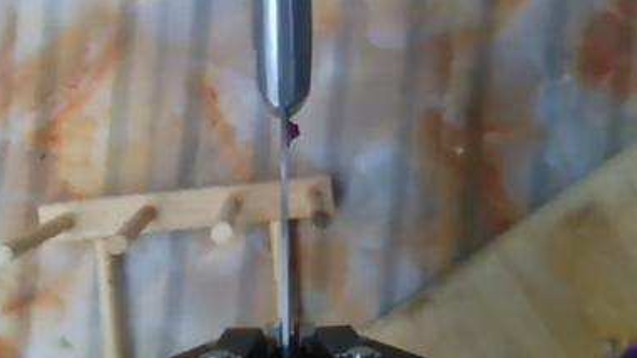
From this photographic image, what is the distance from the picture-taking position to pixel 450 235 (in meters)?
0.432

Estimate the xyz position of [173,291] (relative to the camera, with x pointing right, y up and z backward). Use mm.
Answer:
(-81, -62, -423)

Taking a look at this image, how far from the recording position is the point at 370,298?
0.432 metres

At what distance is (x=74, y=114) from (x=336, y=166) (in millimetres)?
147

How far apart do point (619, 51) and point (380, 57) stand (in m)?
0.136

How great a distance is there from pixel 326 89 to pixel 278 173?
0.054 meters

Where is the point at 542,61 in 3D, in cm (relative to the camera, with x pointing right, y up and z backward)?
(12.6, 6.7, -42.6)

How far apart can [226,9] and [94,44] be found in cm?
7.4

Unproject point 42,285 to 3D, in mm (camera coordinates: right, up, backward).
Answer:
(-151, -58, -417)

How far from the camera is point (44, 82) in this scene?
1.331 ft

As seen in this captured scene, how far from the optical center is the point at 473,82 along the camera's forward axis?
424 mm

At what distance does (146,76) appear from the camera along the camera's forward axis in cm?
41.0

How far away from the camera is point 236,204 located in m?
0.409

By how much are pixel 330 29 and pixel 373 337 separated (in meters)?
0.170

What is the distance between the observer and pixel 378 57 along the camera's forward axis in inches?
16.49

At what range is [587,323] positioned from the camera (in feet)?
1.391

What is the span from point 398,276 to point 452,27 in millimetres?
143

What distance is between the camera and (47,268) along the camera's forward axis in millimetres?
417
